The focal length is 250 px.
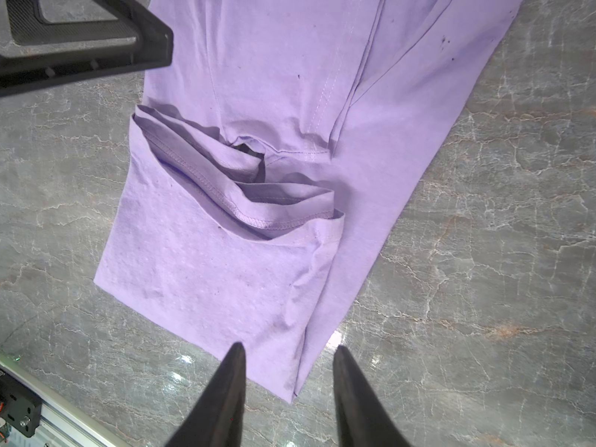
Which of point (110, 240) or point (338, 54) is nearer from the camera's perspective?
point (338, 54)

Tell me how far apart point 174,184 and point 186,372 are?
0.216 meters

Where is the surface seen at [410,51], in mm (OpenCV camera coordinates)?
(89, -128, 202)

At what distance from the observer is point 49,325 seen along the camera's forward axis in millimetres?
355

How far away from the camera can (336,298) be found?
0.247 metres

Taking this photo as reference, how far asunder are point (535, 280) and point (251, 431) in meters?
0.321

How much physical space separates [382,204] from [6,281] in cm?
54.3

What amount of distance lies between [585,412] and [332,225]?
253mm

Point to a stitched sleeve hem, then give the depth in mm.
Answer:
(252,209), 234 mm

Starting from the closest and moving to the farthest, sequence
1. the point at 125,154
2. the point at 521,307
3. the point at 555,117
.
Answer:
the point at 555,117 → the point at 521,307 → the point at 125,154

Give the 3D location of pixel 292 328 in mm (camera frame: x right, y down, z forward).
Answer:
(-6, 98, 256)

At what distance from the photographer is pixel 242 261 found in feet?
0.853

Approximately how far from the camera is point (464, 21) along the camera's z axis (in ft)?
0.632

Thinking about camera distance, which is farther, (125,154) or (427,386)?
(125,154)

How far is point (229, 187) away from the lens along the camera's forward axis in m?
0.241

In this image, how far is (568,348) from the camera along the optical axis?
0.711 feet

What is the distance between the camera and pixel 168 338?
1.007 ft

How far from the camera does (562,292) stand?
211 mm
